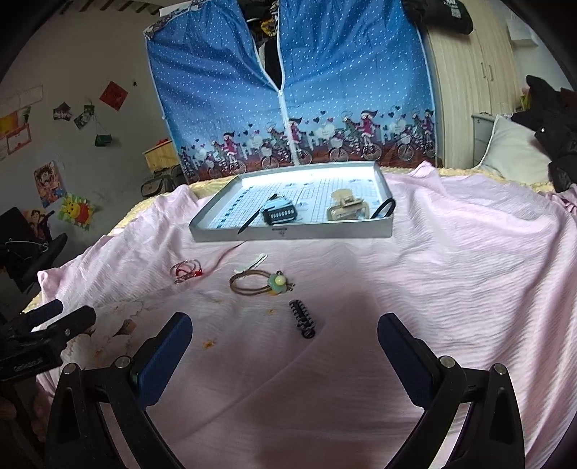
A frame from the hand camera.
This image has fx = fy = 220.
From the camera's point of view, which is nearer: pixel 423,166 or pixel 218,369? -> Pixel 218,369
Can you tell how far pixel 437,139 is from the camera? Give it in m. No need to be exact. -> Roughly 0.86 m
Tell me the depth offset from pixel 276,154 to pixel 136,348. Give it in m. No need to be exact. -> Roughly -0.92 m
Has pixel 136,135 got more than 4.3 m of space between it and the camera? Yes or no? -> No
